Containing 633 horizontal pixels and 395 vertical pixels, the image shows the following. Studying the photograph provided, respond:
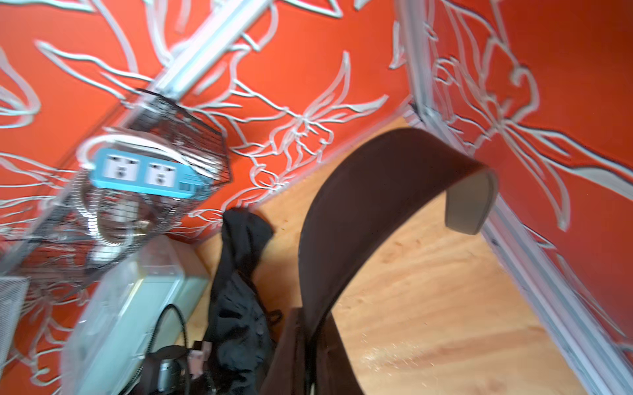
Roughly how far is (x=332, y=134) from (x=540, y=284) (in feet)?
1.607

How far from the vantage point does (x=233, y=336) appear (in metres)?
0.553

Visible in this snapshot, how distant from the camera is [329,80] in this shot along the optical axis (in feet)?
1.570

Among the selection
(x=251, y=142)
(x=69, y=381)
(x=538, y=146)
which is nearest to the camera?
(x=538, y=146)

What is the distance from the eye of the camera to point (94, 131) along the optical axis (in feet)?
1.351

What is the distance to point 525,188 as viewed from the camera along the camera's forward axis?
34.1cm

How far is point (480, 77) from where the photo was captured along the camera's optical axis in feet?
0.991

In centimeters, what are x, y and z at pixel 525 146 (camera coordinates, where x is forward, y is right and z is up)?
(28.9, 27.9, 5.9)

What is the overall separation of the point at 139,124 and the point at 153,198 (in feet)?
0.421

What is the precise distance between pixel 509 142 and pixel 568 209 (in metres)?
0.104

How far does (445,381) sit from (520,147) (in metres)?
0.365

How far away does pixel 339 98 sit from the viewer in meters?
0.519

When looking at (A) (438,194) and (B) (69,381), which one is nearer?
(A) (438,194)

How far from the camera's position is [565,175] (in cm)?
24.9

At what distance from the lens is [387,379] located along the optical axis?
416 mm

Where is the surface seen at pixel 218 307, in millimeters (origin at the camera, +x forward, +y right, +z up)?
(607, -254, -288)

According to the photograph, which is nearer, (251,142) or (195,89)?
(195,89)
